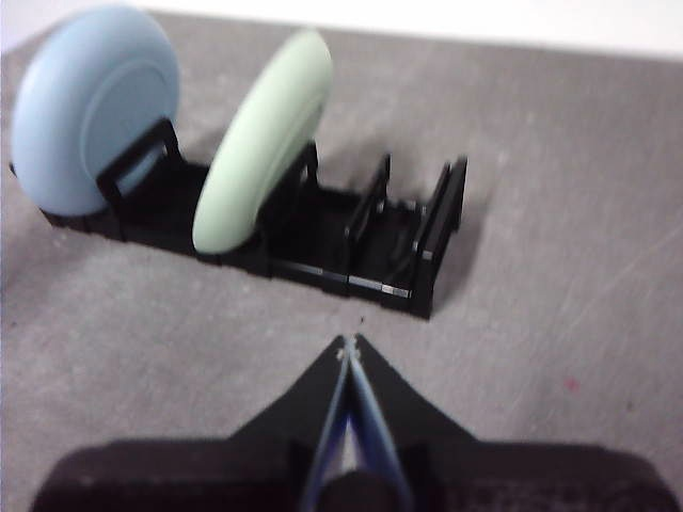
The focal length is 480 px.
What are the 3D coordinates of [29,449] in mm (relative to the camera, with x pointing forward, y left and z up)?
(336, 224, -137)

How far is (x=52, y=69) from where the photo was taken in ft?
1.12

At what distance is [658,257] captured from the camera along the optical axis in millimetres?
406

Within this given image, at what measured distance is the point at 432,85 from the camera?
62.0 cm

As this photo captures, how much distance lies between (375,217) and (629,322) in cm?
22.4

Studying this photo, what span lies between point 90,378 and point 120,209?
6.32 inches

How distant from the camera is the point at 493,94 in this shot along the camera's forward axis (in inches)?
23.42

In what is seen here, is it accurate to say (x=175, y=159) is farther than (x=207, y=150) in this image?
No

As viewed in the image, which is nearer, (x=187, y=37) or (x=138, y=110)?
(x=138, y=110)

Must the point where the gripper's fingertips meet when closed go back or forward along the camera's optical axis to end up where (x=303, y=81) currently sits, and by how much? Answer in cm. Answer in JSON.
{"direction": "forward", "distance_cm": 19.7}

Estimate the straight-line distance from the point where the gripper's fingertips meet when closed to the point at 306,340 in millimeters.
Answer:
262

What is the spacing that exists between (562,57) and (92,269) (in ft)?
2.04

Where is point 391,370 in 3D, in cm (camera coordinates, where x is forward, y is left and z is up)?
(10.7, -0.9, -2.6)

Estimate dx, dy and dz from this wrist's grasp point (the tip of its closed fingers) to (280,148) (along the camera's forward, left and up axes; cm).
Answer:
(20.5, 4.9, 10.2)

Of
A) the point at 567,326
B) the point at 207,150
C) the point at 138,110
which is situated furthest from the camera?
the point at 207,150

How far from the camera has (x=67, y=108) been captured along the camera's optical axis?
1.175 ft

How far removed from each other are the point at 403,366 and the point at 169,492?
1.042 feet

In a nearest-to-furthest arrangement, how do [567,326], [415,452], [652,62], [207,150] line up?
[415,452] → [567,326] → [207,150] → [652,62]

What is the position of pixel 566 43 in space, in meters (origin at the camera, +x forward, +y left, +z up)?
(0.667, -0.298, 0.292)

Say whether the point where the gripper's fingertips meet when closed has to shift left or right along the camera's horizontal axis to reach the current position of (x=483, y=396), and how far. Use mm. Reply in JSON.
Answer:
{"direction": "right", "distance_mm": 93}

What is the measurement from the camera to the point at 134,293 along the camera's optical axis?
425mm

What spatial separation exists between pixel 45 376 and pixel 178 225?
0.557ft

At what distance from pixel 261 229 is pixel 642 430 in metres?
0.30

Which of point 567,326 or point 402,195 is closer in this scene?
point 567,326

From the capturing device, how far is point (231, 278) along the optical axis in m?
0.43

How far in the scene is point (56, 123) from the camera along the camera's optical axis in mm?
356

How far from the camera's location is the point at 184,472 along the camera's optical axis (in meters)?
0.05
